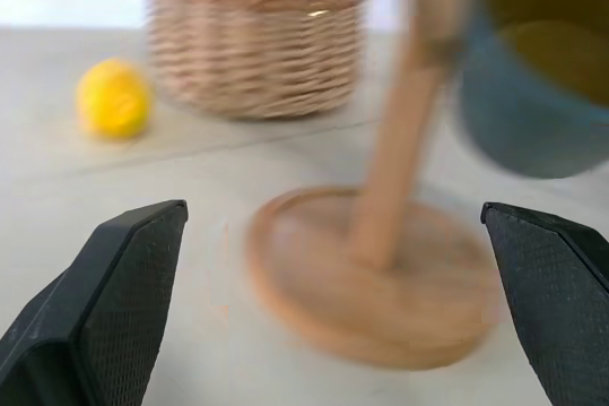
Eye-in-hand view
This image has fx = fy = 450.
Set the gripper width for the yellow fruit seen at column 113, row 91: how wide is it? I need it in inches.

2.0

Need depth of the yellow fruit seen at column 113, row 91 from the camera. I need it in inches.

12.2

